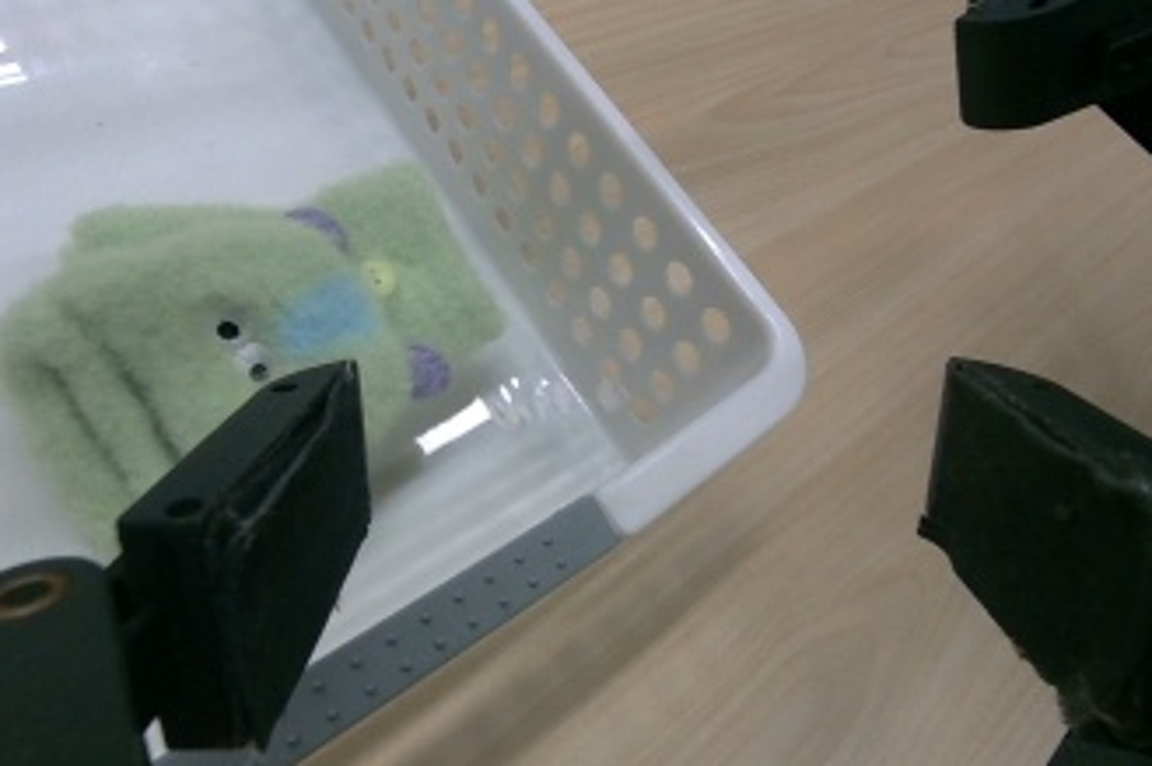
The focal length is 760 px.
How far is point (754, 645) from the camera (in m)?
0.221
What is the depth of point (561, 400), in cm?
24.1
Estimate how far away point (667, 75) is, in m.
0.342
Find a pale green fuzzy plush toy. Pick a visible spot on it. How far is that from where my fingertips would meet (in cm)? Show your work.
Where the fingertips would meet: at (656, 397), depth ≈ 11.4 cm
Pale green fuzzy plush toy: at (201, 299), depth ≈ 15.9 cm
Forward = object depth - fingertip depth = 15.9 - 11.4 = 4.5 cm
Right of the fingertips ≈ -9.2 cm
Down from the fingertips ≈ -1.8 cm
Distance = √(forward² + right² + down²) = √(4.5² + (-9.2)² + (-1.8)²) = 10.4 cm
